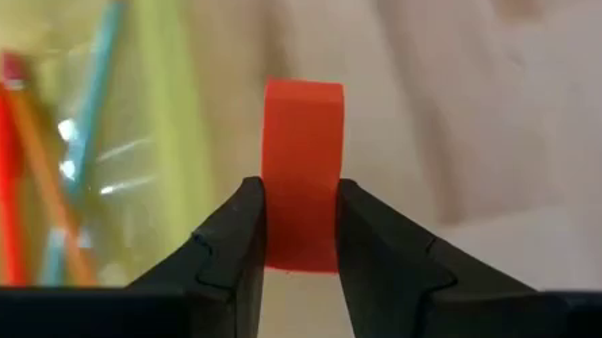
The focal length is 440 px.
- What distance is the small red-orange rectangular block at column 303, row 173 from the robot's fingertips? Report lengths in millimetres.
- 13 mm
